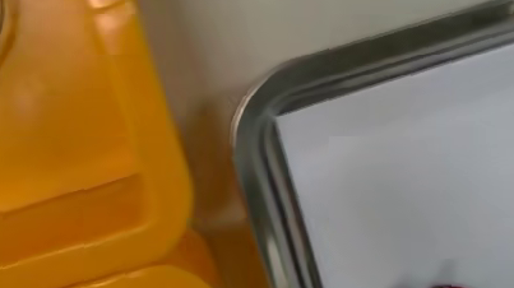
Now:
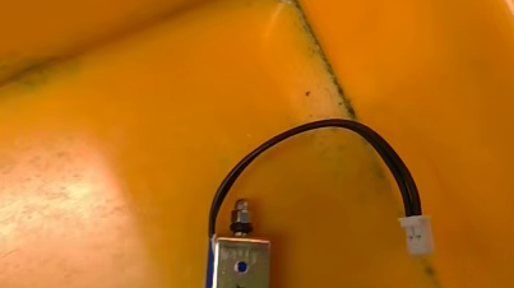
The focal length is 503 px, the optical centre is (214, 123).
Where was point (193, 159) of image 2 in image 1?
out of view
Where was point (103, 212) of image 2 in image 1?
out of view
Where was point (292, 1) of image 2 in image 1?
out of view
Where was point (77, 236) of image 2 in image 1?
out of view
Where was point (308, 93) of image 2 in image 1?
out of view
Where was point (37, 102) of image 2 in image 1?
out of view
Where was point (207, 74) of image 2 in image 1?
out of view
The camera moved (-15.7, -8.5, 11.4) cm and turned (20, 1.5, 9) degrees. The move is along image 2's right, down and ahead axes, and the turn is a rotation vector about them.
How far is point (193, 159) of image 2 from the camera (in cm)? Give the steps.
In image 1: out of view, so can't triangulate
Estimated depth: about 14.1 cm
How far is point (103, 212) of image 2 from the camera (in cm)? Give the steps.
In image 1: out of view, so can't triangulate
Estimated depth: about 13.6 cm
